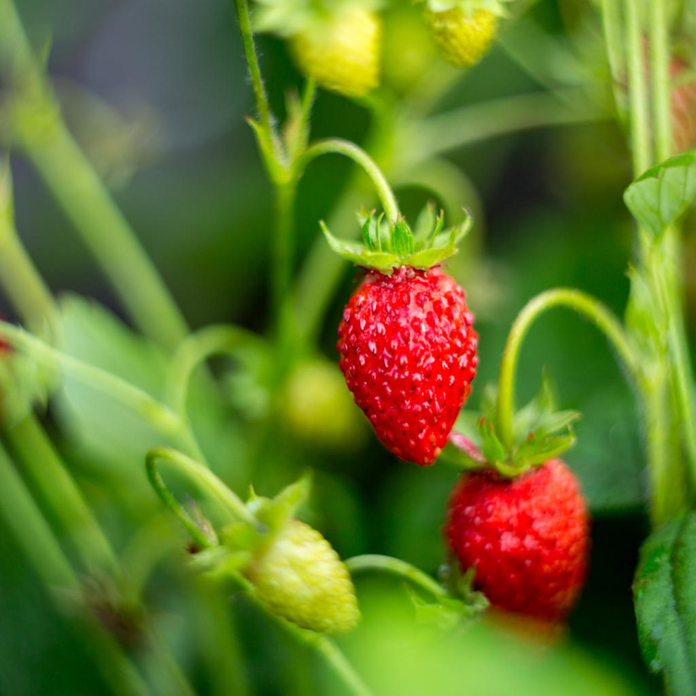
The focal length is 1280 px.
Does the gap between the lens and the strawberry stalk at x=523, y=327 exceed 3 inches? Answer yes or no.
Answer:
yes
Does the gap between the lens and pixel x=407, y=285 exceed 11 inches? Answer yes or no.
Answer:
no
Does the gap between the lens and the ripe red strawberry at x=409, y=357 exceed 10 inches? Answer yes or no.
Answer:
no
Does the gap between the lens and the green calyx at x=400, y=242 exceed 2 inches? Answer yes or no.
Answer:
yes
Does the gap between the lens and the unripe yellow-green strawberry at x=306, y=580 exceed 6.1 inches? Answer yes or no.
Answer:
no
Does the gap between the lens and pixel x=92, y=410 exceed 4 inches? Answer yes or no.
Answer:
yes
